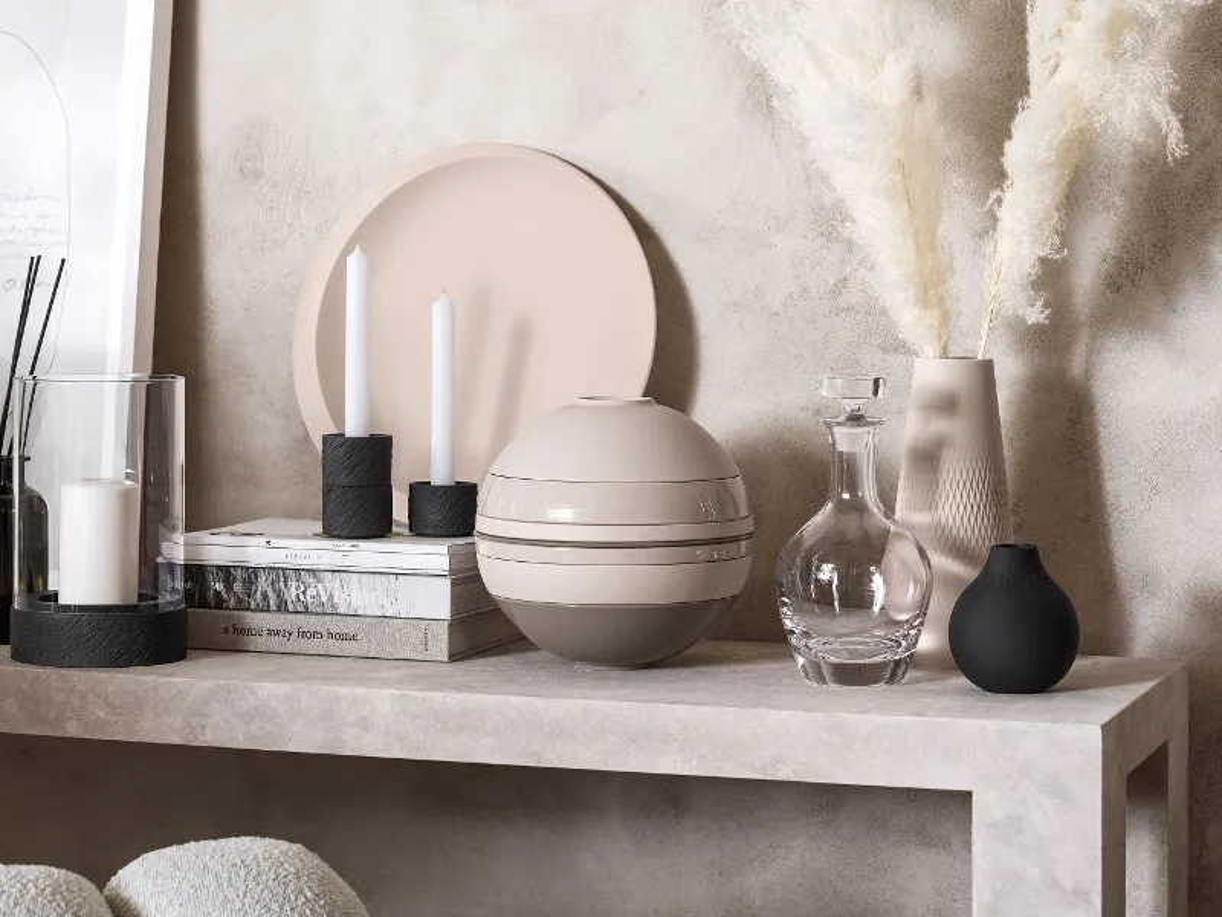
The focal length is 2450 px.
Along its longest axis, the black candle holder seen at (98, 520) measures 0.2 m.
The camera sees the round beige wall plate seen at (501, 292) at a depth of 2.1 m.
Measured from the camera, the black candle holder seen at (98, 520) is 1.9 m away.
